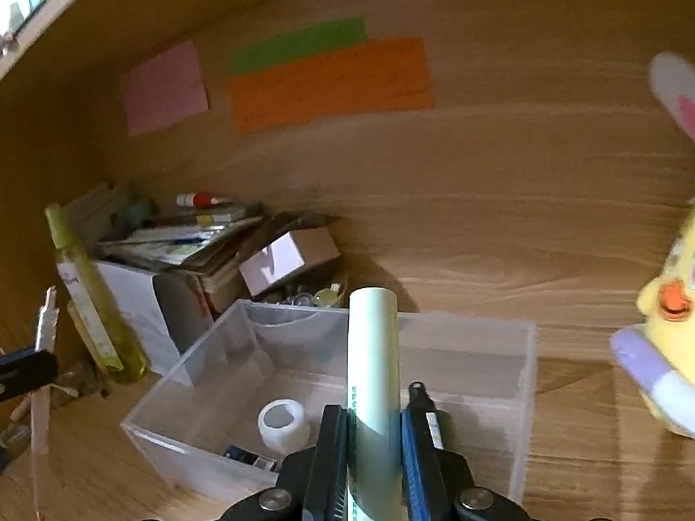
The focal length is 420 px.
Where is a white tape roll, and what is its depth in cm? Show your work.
Pixel: (281, 422)
Opposite edges: (260, 434), (306, 419)
Apparent span = √((306 - 260)² + (434 - 419)²) = 48 px
True span ≈ 3.6 cm
Depth = focal length × true span / apparent span = 420 × 3.6 / 48 = 31.5 cm
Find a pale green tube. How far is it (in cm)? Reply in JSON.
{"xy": [374, 476], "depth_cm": 10.7}
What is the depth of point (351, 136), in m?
0.356
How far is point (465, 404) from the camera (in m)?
0.323
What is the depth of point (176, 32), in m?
0.335
